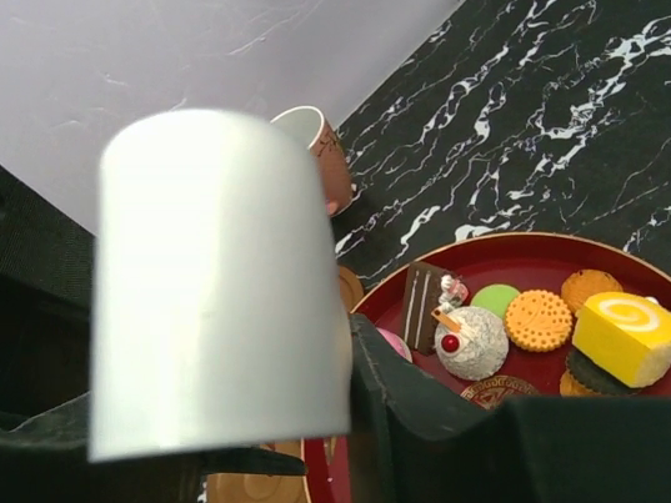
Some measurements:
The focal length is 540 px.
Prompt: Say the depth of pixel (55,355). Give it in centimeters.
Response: About 14.7 centimeters.

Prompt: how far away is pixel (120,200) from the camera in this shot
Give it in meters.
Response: 0.087 meters, roughly.

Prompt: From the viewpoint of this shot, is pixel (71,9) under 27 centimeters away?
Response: no

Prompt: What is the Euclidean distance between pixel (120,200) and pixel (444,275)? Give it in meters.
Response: approx 0.370 meters

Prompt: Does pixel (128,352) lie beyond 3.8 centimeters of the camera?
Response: yes

